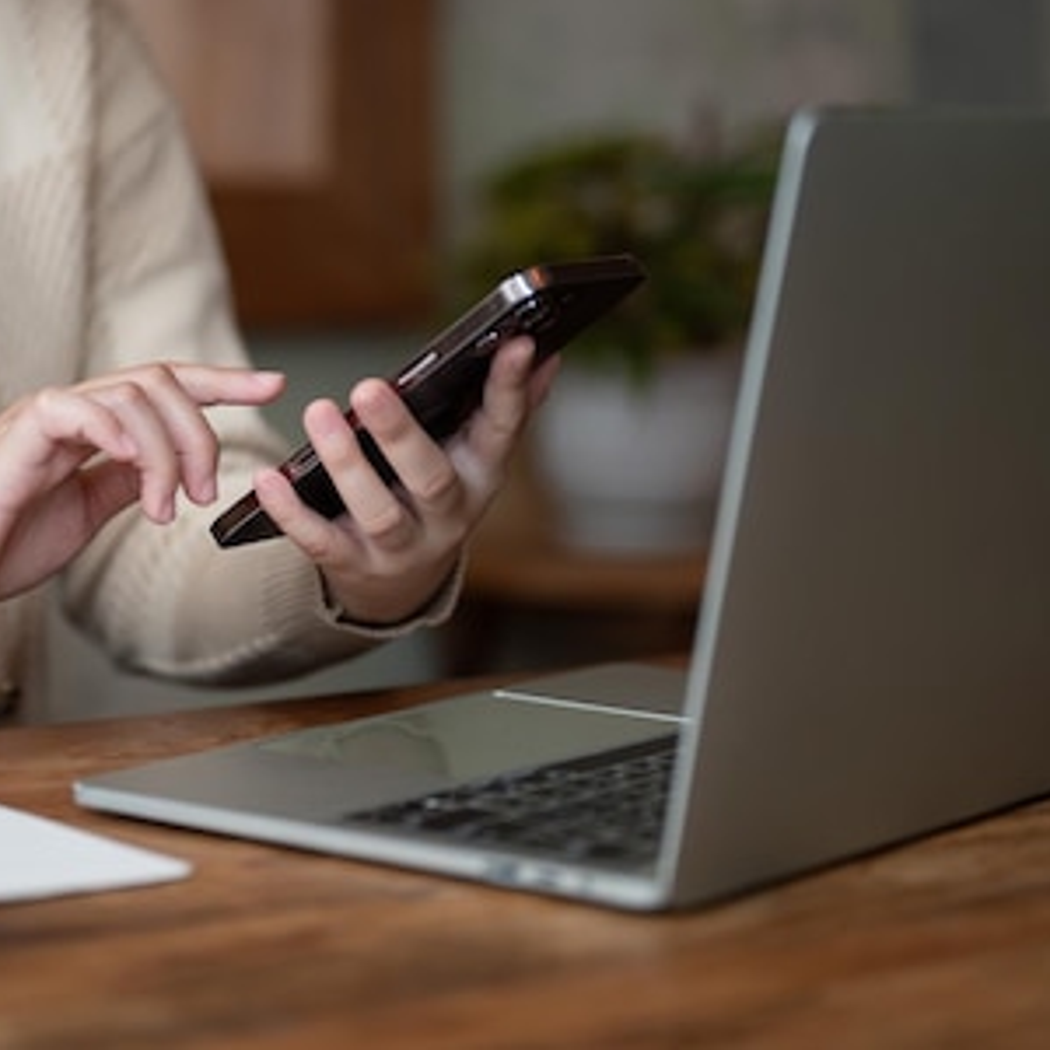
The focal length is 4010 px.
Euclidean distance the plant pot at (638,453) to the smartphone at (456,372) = 4.2 feet
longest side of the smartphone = 0.6 feet
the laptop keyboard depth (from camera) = 4.1 feet
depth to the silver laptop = 3.7 feet
